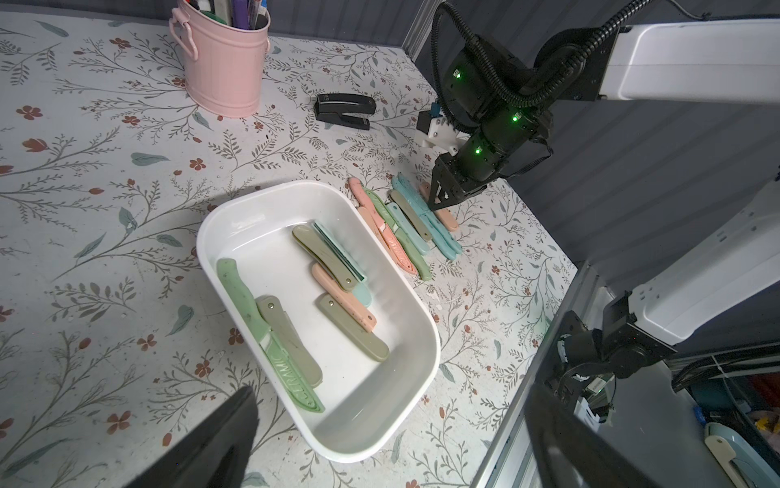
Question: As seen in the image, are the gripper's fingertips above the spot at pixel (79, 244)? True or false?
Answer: False

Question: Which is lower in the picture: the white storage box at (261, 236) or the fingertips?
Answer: The fingertips

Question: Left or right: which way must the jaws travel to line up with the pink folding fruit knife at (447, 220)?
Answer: Right

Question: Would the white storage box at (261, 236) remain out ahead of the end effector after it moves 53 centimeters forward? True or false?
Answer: False

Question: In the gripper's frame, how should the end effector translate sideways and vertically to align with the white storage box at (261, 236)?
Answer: 15 centimeters left, 5 centimeters down

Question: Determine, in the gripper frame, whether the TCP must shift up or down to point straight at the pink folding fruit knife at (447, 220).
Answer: Down

